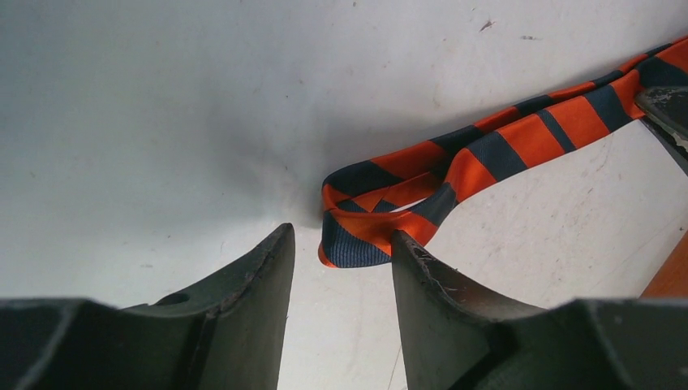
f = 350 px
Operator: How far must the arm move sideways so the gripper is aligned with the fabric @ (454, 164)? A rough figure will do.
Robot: 6 cm to the right
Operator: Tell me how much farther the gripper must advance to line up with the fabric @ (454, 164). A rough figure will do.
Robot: about 4 cm
